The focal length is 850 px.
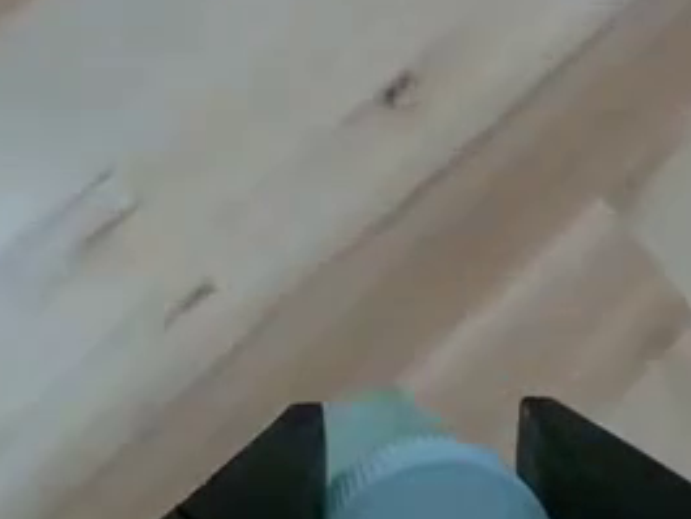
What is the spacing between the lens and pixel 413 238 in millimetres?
222

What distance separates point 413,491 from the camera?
8.6cm

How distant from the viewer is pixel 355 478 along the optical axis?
0.292 feet

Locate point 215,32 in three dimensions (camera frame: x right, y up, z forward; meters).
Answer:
(-0.033, 0.057, 0.216)

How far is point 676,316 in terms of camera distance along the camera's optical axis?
0.237 meters

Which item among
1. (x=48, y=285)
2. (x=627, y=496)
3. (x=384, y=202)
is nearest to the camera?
(x=627, y=496)

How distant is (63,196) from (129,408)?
0.053 m

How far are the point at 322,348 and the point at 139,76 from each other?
8.1 centimetres

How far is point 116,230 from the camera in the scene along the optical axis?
0.204m

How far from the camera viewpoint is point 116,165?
0.206m

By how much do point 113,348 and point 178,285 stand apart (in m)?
0.022

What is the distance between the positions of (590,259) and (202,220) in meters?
0.106

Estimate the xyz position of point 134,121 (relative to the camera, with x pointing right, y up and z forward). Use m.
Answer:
(-0.052, 0.034, 0.208)

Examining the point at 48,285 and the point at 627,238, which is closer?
the point at 48,285

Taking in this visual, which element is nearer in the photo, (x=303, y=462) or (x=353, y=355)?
(x=303, y=462)

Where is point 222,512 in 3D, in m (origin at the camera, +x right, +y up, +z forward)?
(-0.011, -0.022, 0.073)

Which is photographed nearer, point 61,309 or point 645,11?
point 61,309

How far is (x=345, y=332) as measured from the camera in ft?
0.703

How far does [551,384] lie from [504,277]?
0.031 metres

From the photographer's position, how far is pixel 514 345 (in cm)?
22.5

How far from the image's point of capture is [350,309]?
8.48 inches

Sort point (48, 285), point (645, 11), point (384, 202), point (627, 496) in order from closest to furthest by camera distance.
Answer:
point (627, 496) < point (48, 285) < point (384, 202) < point (645, 11)
